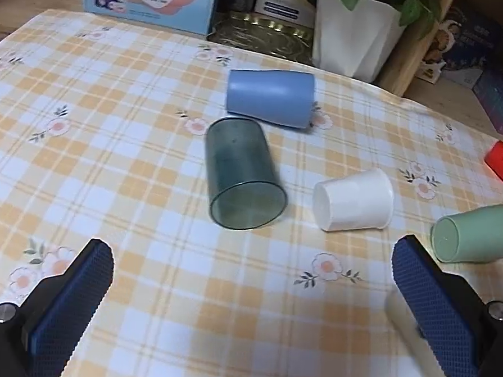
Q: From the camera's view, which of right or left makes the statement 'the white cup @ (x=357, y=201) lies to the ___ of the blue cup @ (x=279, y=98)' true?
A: right
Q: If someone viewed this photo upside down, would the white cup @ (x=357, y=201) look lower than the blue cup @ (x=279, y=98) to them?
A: no
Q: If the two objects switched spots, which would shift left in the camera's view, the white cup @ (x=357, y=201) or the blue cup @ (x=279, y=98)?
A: the white cup
